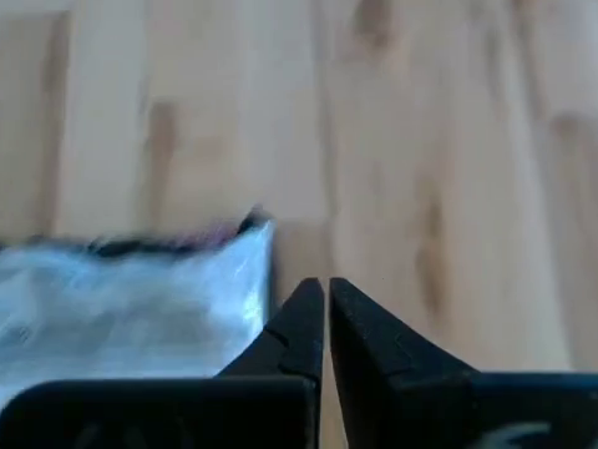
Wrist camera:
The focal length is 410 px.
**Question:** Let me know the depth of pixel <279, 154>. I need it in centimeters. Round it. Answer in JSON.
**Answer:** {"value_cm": 19}

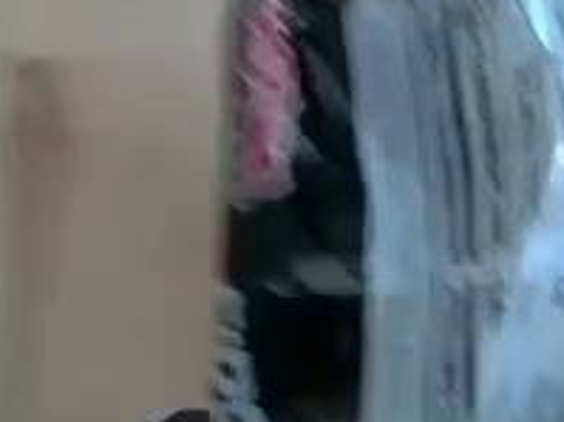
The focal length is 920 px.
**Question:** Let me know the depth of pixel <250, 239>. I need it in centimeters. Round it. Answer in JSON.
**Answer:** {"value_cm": 11}

